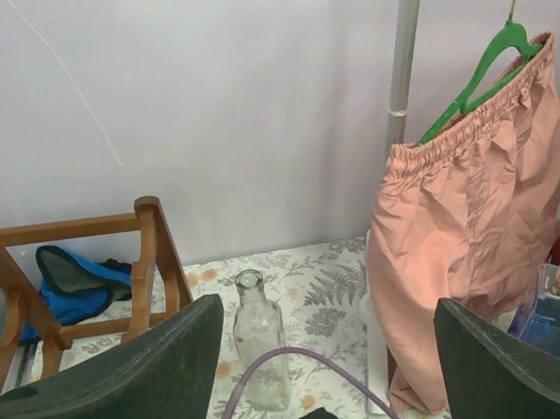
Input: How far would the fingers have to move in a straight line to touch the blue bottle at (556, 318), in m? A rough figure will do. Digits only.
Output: 0.39
